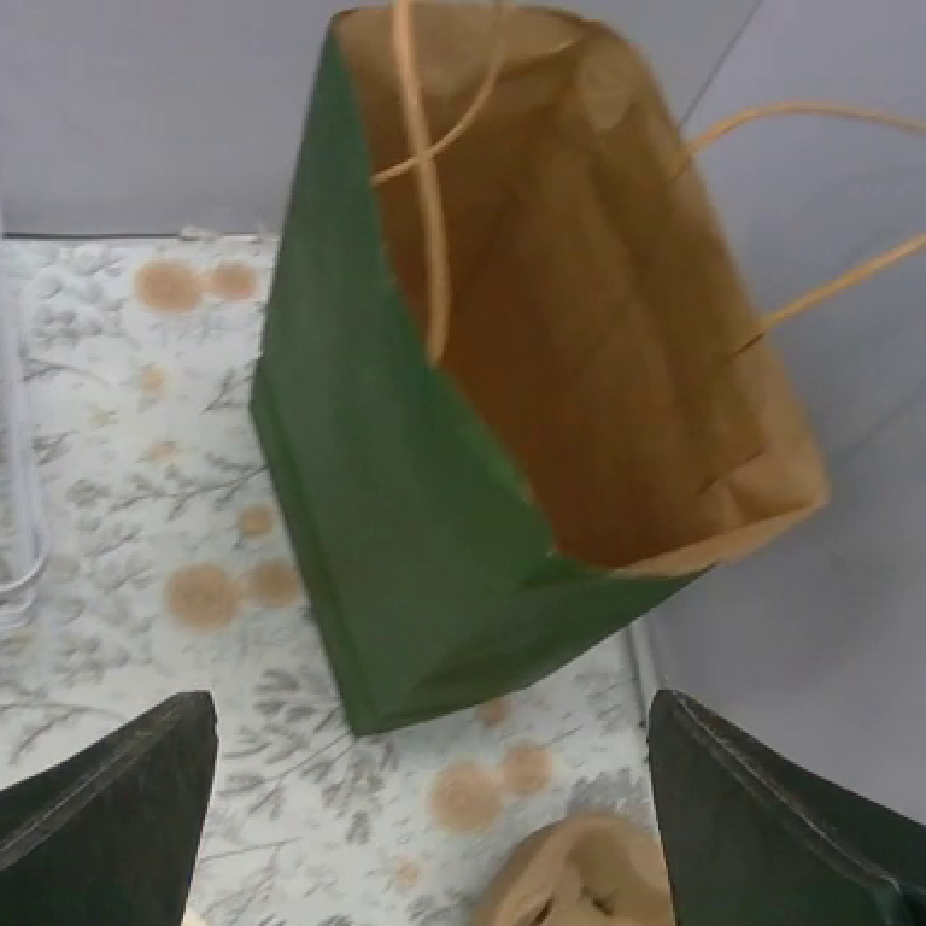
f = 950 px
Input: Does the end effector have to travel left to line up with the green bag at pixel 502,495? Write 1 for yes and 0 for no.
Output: 0
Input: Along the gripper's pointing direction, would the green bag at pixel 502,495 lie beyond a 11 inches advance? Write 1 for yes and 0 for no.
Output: 0
